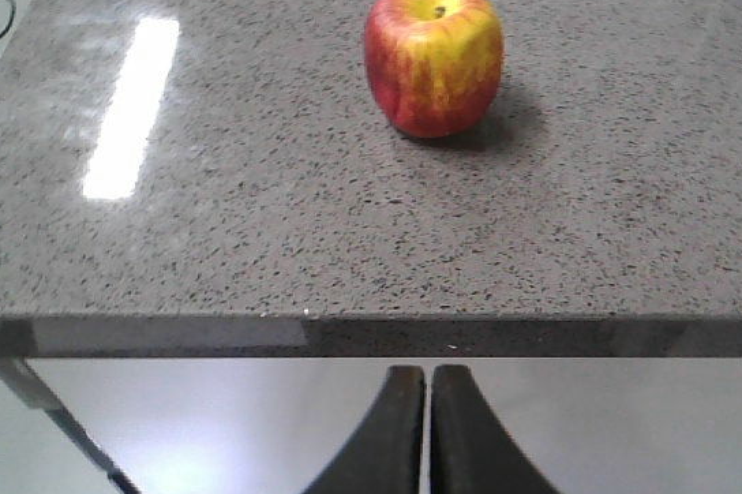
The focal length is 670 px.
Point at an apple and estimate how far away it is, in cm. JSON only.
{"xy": [433, 32], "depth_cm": 31.6}
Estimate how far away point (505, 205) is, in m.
0.34
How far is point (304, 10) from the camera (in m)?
0.43
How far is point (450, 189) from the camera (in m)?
0.35
